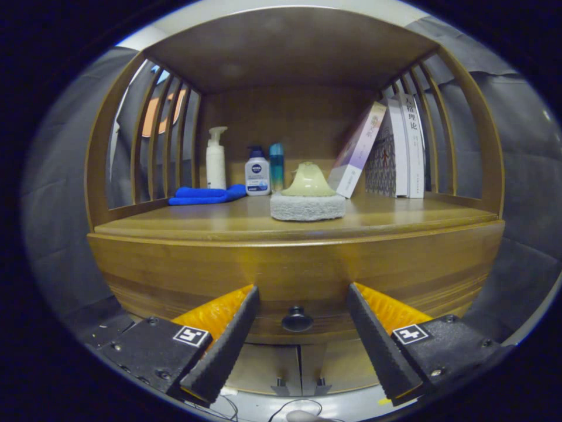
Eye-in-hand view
The spot at (230, 249) — depth? Roughly is fine.
Answer: About 14 cm.
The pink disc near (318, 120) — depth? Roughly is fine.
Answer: No pink disc in view.
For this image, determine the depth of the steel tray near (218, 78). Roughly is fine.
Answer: Not found.
